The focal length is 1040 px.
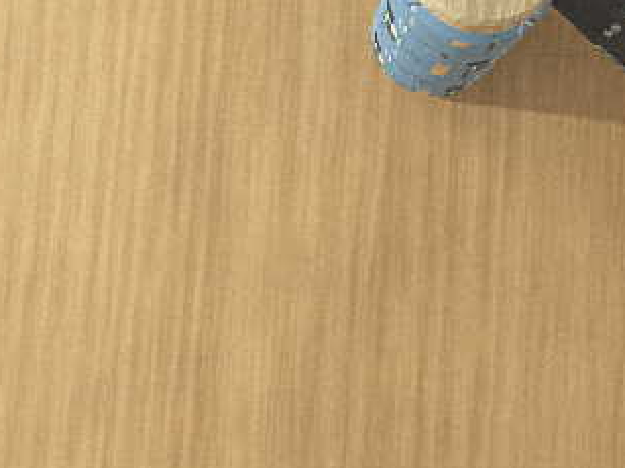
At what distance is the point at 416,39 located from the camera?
1.439ft

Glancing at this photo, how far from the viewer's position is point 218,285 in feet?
1.715

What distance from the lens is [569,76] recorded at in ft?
1.754

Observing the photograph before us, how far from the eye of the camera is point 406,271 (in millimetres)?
527
